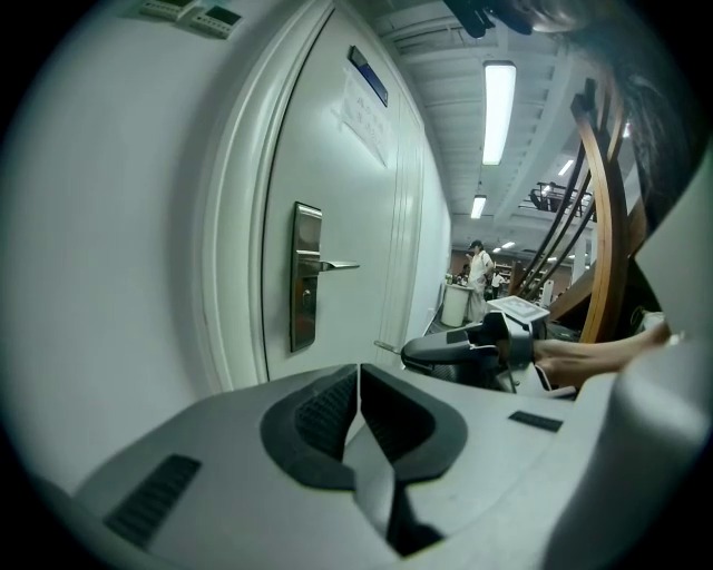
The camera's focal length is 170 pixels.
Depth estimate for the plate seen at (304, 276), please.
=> Roughly 0.346 m
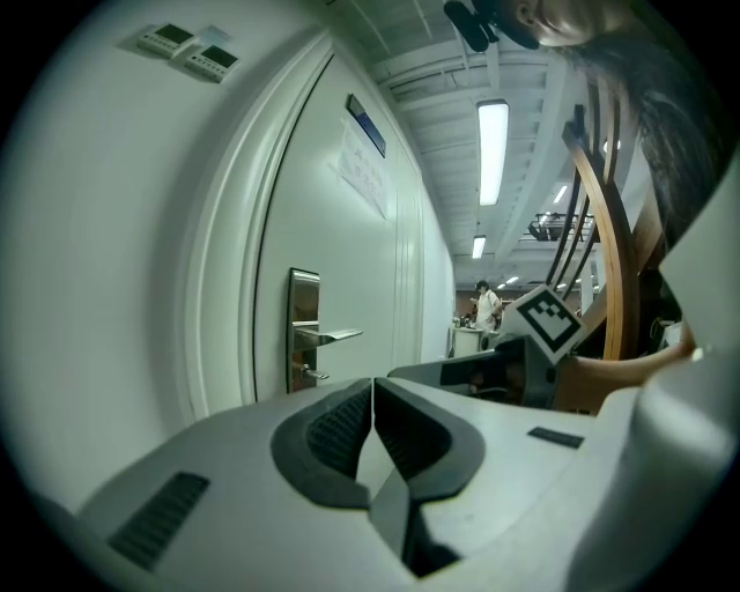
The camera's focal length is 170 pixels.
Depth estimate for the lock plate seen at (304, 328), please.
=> Roughly 0.317 m
